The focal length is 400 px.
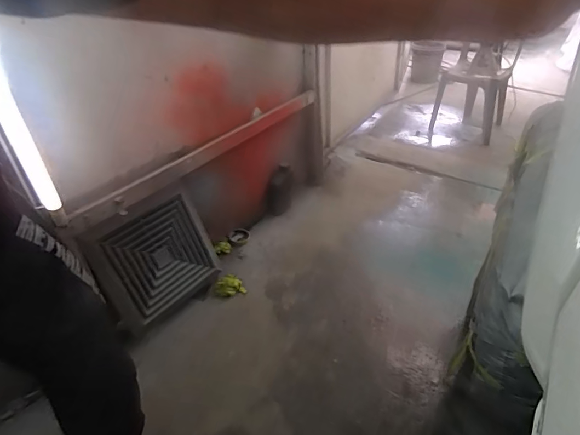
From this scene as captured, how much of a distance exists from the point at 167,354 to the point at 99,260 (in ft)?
1.193

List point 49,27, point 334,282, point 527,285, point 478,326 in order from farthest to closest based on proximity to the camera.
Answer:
point 334,282 > point 49,27 > point 478,326 > point 527,285

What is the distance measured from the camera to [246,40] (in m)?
1.428

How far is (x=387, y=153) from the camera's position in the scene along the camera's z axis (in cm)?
260.4

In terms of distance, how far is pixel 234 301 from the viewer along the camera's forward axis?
1492 mm

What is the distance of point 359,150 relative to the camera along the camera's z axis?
2.650 metres

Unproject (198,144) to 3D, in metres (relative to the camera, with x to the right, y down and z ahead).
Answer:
(-0.291, -0.237, 1.363)

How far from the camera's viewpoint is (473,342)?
0.889 m

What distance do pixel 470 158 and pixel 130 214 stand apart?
211.0 cm

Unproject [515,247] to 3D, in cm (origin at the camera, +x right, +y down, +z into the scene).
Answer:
(45.2, 6.1, 75.2)

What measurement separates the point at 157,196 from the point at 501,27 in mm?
1197

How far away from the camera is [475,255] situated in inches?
66.03

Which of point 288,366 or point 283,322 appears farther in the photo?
point 283,322

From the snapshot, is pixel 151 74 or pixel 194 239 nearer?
pixel 151 74

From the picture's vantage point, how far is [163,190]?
53.13 inches

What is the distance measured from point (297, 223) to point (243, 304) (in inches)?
20.37

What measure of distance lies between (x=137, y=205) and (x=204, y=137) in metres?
0.305

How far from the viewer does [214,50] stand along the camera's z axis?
1.314m

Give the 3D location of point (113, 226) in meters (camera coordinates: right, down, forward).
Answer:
(-0.496, 0.028, 1.212)

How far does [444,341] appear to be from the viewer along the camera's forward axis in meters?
1.288

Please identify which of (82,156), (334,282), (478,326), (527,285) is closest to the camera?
(527,285)

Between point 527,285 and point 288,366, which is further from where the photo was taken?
point 288,366

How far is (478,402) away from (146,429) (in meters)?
0.884
